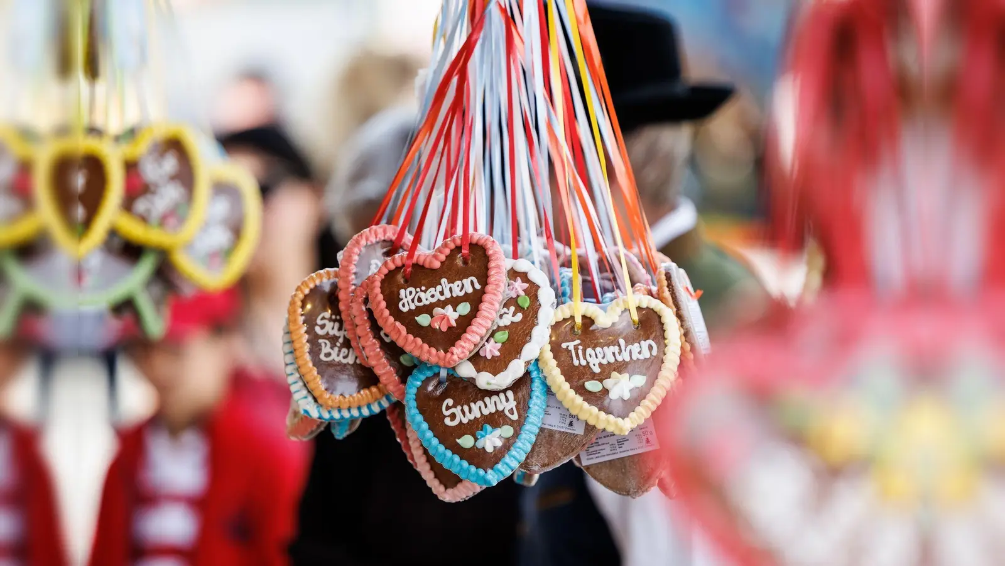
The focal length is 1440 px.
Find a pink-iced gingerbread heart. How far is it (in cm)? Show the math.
Position in the image: (440, 299)
Edge pixels: (384, 331), (505, 264)
Size in pixels = √((505 − 384)² + (331 − 264)²) = 138 px
True size ≈ 10.5 cm
Distance = focal length × true size ÷ size in pixels = 1440 × 10.5 ÷ 138 = 109.6 cm
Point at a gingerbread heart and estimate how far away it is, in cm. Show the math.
Position in the image: (328, 346)
Edge pixels: (304, 280), (350, 408)
Size in pixels = √((350 − 304)² + (408 − 280)²) = 136 px
True size ≈ 10.9 cm
Distance = focal length × true size ÷ size in pixels = 1440 × 10.9 ÷ 136 = 115.4 cm
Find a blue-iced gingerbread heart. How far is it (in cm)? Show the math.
Position in the image: (475, 422)
Edge pixels: (405, 408), (537, 433)
Size in pixels = √((537 − 405)² + (433 − 408)²) = 134 px
True size ≈ 10.2 cm
Distance = focal length × true size ÷ size in pixels = 1440 × 10.2 ÷ 134 = 109.6 cm
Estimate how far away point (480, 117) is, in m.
1.17
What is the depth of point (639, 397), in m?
1.08
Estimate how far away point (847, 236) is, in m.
0.83
